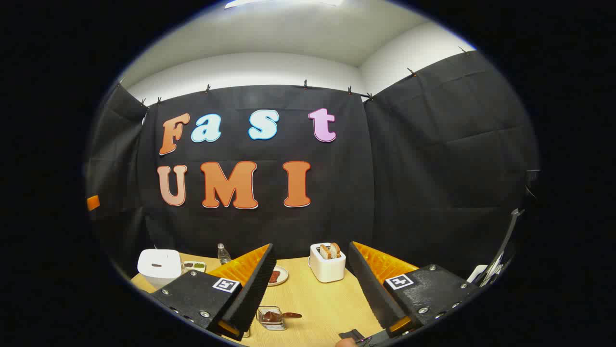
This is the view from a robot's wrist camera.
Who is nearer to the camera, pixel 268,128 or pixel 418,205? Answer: Pixel 418,205
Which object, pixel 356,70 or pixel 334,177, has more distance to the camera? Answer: Pixel 356,70
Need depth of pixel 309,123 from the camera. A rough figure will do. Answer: ~98 cm
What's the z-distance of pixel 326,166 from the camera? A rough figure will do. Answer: ~99 cm
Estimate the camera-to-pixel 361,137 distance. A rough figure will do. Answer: ~107 cm
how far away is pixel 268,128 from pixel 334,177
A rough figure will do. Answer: ~55 cm
